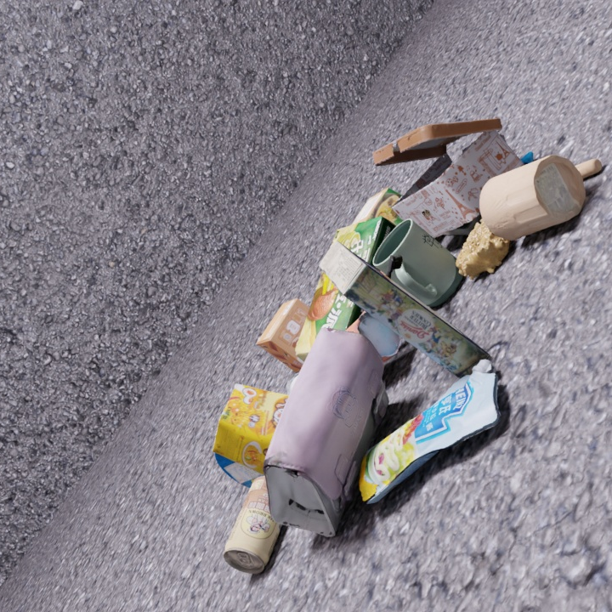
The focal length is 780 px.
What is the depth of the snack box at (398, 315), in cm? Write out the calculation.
Opposite edges: (323, 255), (474, 366)
True size across the line of sight ≈ 22.0 cm
Size in the image = √((474 − 323)² + (366 − 255)²) = 187 px
Distance = focal length × true size ÷ size in the image = 780 × 22.0 ÷ 187 = 91.8 cm
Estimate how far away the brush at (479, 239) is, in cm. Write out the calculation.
Opposite edges: (533, 157), (458, 271)
True size across the line of sight ≈ 18.8 cm
Size in the image = √((533 − 458)² + (271 − 157)²) = 136 px
Distance = focal length × true size ÷ size in the image = 780 × 18.8 ÷ 136 = 107.8 cm
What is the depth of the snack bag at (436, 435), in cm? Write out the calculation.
Opposite edges: (361, 494), (497, 385)
True size across the line of sight ≈ 18.5 cm
Size in the image = √((497 − 361)² + (494 − 385)²) = 174 px
Distance = focal length × true size ÷ size in the image = 780 × 18.5 ÷ 174 = 82.9 cm
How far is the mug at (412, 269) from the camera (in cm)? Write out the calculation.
Opposite edges: (385, 236), (454, 294)
True size across the line of sight ≈ 12.3 cm
Size in the image = √((454 − 385)² + (294 − 236)²) = 90 px
Distance = focal length × true size ÷ size in the image = 780 × 12.3 ÷ 90 = 106.6 cm
